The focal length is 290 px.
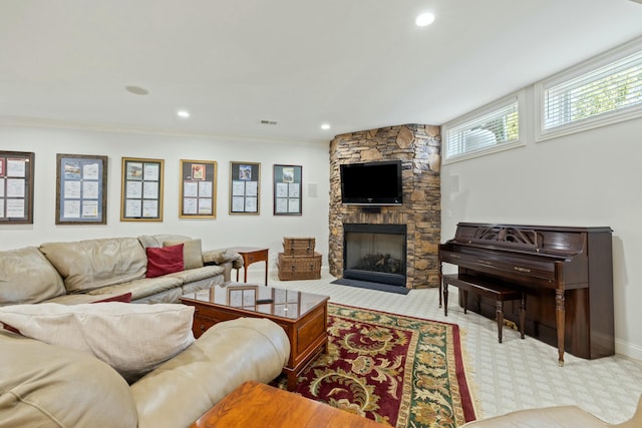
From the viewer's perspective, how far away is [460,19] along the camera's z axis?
208cm

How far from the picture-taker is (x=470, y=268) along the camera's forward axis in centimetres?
297

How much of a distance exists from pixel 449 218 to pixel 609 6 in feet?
8.99

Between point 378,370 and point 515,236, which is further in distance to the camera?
point 515,236

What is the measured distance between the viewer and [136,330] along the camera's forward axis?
0.92m

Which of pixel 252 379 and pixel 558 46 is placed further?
pixel 558 46

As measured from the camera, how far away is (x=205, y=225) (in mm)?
5016

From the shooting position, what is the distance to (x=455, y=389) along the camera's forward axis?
1892mm

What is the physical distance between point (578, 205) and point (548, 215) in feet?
0.91

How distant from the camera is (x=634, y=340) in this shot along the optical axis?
229 centimetres

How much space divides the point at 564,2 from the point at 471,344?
265 centimetres

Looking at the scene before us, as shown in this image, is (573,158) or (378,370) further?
(573,158)

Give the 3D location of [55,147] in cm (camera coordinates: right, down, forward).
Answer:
(-407, -102, 441)

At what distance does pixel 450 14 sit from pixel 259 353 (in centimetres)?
245

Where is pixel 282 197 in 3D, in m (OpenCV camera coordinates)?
(-0.72, -0.30, 5.34)

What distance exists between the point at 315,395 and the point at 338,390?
16 cm

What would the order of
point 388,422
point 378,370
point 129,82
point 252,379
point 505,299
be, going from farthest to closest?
point 129,82 > point 505,299 > point 378,370 > point 388,422 > point 252,379

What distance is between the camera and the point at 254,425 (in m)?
0.79

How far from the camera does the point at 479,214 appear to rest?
3709mm

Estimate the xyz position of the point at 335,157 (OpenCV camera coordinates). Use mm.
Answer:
(260, -1004, 5141)

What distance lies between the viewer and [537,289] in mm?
2715

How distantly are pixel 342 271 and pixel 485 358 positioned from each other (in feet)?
9.52

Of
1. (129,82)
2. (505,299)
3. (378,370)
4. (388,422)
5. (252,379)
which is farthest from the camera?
(129,82)
